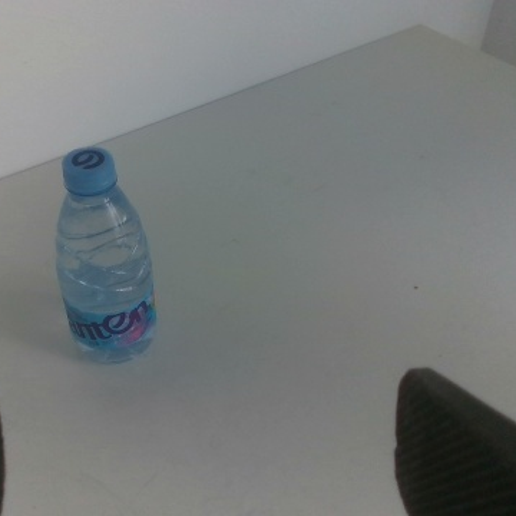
### For this frame, decide whether the end effector is aligned with the ribbed blue cap at (91, 177) to within 40 millimetres.
No

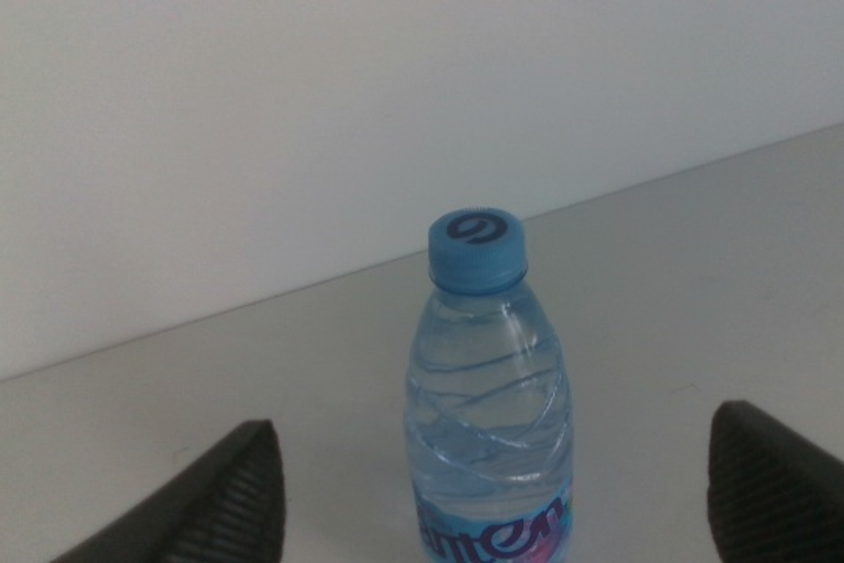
### For this frame, decide whether the end effector is aligned with the bottle at (488, 430) to within 30 millimetres.
No

